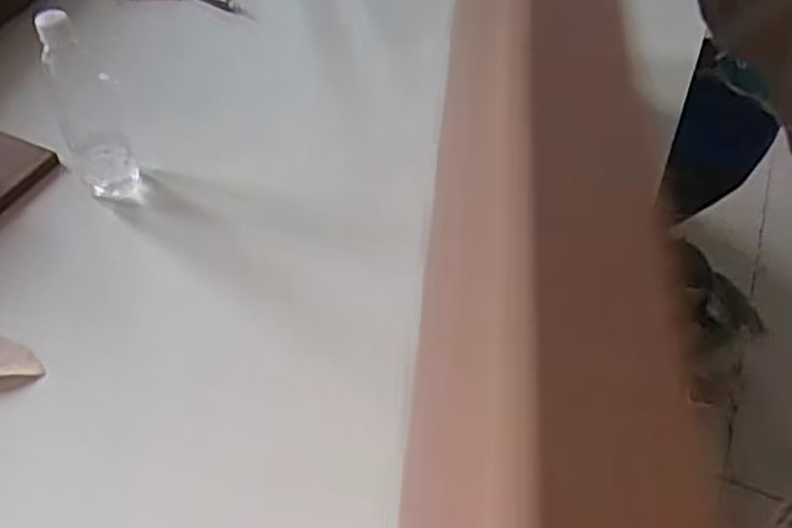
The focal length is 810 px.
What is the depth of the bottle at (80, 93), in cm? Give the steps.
Edge pixels: (63, 10), (111, 199)
Actual size ≈ 21.0 cm
Apparent size = √((111 − 63)² + (199 − 10)²) = 195 px
Distance = focal length × actual size / apparent size = 810 × 21.0 / 195 = 87.2 cm
